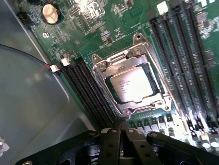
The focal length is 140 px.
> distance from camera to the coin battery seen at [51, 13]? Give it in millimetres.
Approx. 152 millimetres
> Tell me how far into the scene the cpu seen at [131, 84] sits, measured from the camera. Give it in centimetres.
Approx. 16.2 centimetres
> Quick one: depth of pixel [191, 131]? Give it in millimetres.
Approx. 166 millimetres
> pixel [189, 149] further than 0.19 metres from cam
No
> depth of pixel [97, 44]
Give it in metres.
Approx. 0.160 metres
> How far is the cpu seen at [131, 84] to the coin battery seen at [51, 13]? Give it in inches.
Approx. 4.9 inches
